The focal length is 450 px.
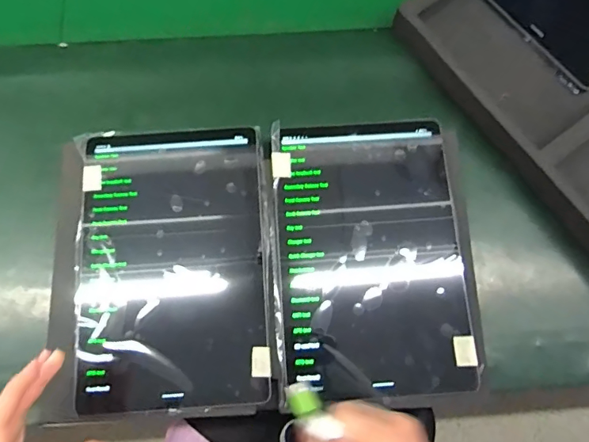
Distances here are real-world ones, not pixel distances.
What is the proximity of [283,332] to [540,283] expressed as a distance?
0.836ft

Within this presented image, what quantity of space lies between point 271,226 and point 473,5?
0.338 meters

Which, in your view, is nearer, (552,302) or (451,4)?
(552,302)

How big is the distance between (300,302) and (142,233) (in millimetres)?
160

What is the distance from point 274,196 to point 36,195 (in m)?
0.240

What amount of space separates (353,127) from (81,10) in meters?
0.340

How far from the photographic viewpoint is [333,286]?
16.08 inches

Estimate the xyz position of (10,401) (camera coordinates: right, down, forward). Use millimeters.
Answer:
(-182, 115, 291)

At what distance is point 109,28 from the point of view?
20.18 inches

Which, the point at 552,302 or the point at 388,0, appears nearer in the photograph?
the point at 552,302

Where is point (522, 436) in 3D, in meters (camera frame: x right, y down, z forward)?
(0.565, 0.531, 1.123)

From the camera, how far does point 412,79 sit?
500 mm

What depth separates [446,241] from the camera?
420 mm

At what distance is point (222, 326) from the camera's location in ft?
1.319

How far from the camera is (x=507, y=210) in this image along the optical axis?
1.544 ft

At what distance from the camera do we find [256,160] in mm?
437

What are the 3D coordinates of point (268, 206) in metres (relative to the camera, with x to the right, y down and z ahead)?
(-0.024, -0.014, 0.426)

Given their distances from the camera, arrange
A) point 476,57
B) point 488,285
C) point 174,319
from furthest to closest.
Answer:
1. point 476,57
2. point 488,285
3. point 174,319

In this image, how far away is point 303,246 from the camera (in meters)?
0.419

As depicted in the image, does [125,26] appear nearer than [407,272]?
No

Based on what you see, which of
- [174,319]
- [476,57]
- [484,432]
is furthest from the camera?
[484,432]

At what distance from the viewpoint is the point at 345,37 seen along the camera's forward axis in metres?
0.510

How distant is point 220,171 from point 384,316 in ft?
0.665
